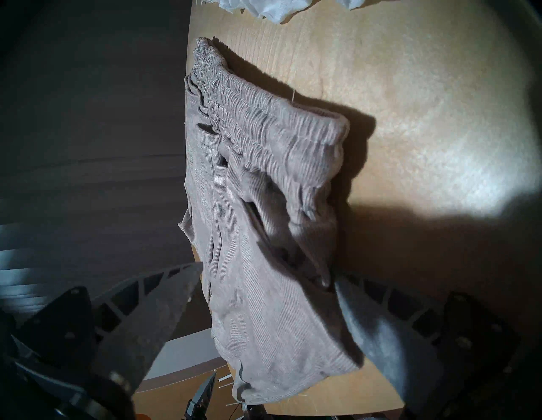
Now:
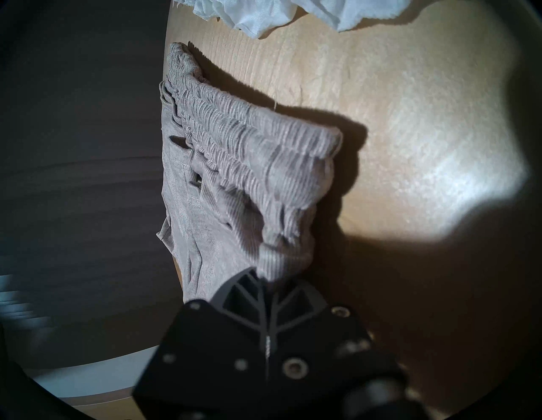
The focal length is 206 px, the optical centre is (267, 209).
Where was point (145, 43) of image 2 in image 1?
[165, 42]
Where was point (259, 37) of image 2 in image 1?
[281, 22]
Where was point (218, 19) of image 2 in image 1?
[242, 10]
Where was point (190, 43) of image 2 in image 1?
[214, 38]
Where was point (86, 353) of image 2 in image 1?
hidden
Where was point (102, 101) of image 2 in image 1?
[121, 97]
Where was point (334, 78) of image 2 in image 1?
[347, 49]
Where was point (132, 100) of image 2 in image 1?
[151, 97]
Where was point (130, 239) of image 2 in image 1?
[142, 234]
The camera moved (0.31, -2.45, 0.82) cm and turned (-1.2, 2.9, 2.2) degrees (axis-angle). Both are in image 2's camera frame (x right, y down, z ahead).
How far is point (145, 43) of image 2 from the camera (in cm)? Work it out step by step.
In image 1: (165, 42)
Lens distortion: too large to triangulate
Depth by eye ≈ 67.7 cm
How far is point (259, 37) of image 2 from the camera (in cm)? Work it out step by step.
In image 1: (281, 22)
Lens distortion: too large to triangulate
Depth by eye ≈ 10.8 cm
